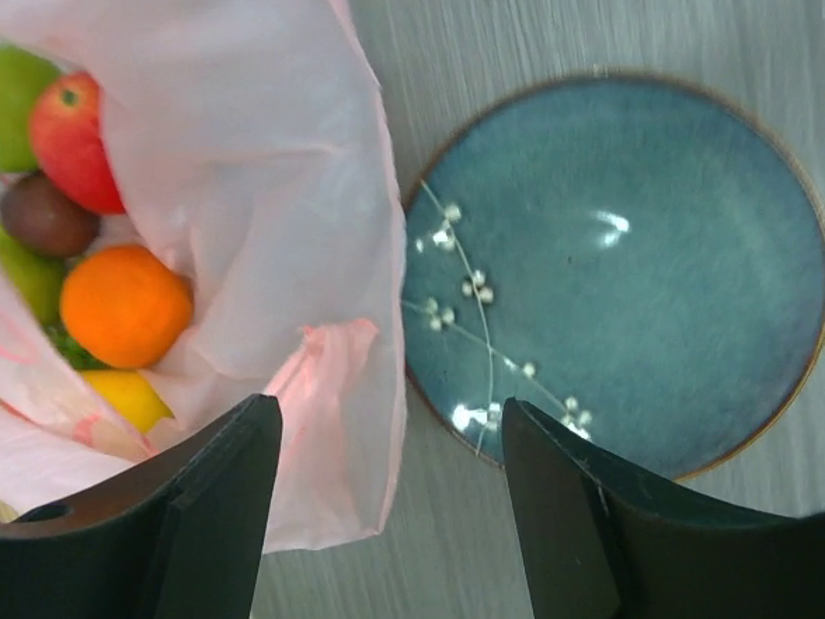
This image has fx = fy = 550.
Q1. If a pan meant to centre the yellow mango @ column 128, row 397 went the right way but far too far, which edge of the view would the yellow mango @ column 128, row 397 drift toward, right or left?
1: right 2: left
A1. 1: right

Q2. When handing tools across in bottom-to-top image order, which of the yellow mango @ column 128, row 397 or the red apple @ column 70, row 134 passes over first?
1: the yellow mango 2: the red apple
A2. 1: the yellow mango

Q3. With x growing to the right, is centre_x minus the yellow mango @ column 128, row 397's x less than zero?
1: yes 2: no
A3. 2: no

